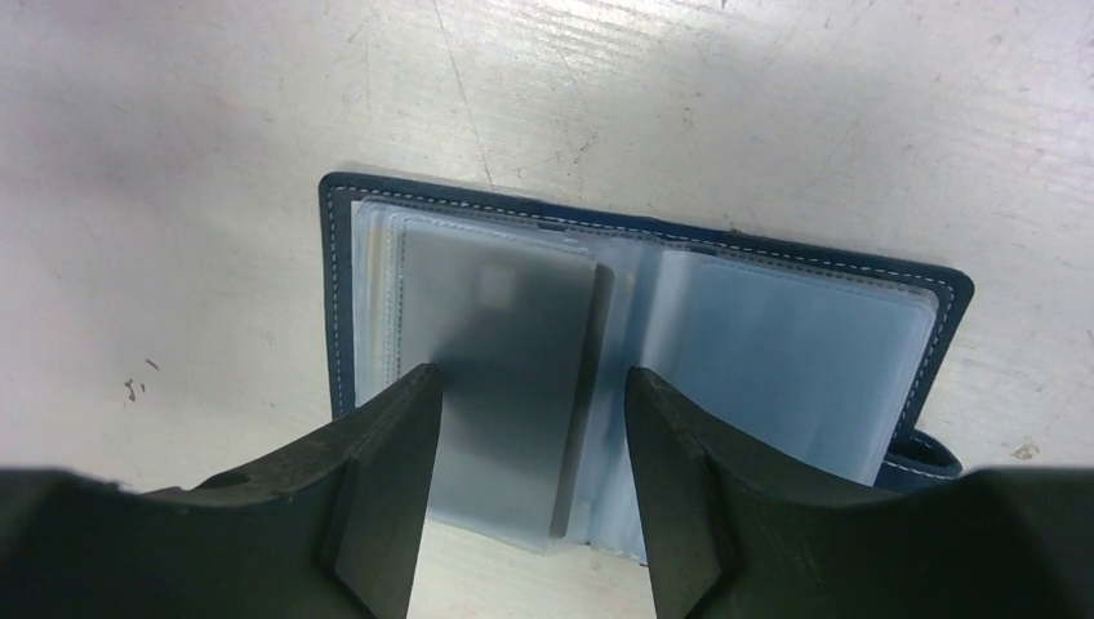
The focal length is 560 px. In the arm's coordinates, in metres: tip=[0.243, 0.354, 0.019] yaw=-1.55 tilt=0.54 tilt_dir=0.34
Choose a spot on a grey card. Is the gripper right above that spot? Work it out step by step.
Grey card: at (497, 348)
Spot straight below the gripper: (531, 377)
Gap right in the image ≈ -0.008 m
Gap up in the image ≈ 0.008 m
Image right, in the arm's axes = (cos(yaw), sin(yaw)) = (cos(-1.55), sin(-1.55)) = (0.021, -1.000)
Image up, in the arm's axes = (-sin(yaw), cos(yaw)) = (1.000, 0.021)
Move = gap right × image right + gap up × image up = -0.008 × (0.021, -1.000) + 0.008 × (1.000, 0.021) = (0.008, 0.008) m
New position = tip + move = (0.243, 0.354) + (0.008, 0.008) = (0.251, 0.362) m
Length of the move = √(0.008² + 0.008²) = 0.011 m
Lined up (within 0.02 m)? 0.011 < 0.02, so yes
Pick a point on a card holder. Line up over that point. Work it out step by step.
Card holder: at (774, 348)
Spot straight below the gripper: (531, 377)
Gap right in the image ≈ 0.060 m
Gap up in the image ≈ 0.014 m
Image right, in the arm's axes = (cos(yaw), sin(yaw)) = (cos(-1.55), sin(-1.55)) = (0.021, -1.000)
Image up, in the arm's axes = (-sin(yaw), cos(yaw)) = (1.000, 0.021)
Move = gap right × image right + gap up × image up = 0.060 × (0.021, -1.000) + 0.014 × (1.000, 0.021) = (0.015, -0.060) m
New position = tip + move = (0.243, 0.354) + (0.015, -0.060) = (0.258, 0.294) m
Length of the move = √(0.015² + (-0.060)²) = 0.062 m
Lined up already (within 0.02 m)? 0.062 ≥ 0.02, so no
